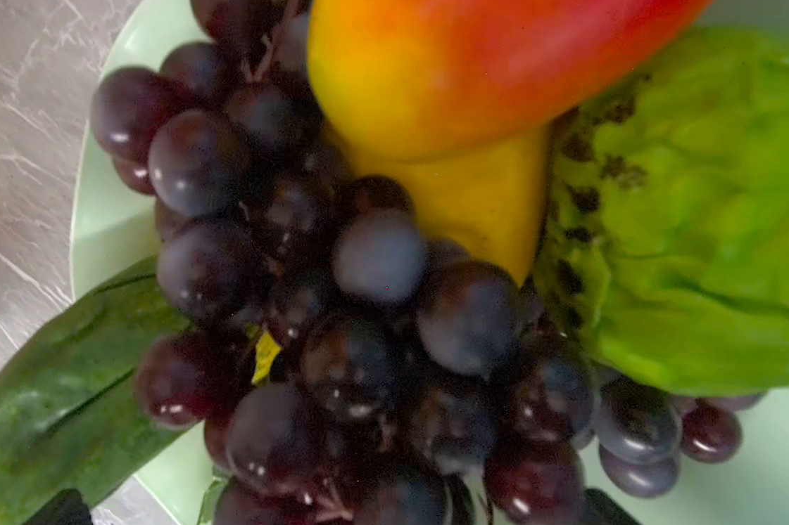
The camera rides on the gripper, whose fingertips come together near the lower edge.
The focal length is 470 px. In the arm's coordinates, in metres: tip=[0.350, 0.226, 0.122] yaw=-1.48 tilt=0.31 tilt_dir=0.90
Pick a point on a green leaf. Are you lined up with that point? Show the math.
Green leaf: at (63, 431)
Where the gripper would land: (330, 514)
Offset right in the image ≈ -0.067 m
Offset up in the image ≈ 0.004 m
Image right, in the arm's axes = (cos(yaw), sin(yaw)) = (cos(-1.48), sin(-1.48)) = (0.091, -0.996)
Image up, in the arm's axes = (-sin(yaw), cos(yaw)) = (0.996, 0.091)
Move = offset right × image right + offset up × image up = -0.067 × (0.091, -0.996) + 0.004 × (0.996, 0.091) = (-0.002, 0.067) m
Target = tip + move = (0.350, 0.226) + (-0.002, 0.067) = (0.348, 0.293) m
Distance to move = √((-0.002)² + 0.067²) = 0.067 m
Lined up (within 0.02 m)? 0.067 ≥ 0.02, so no
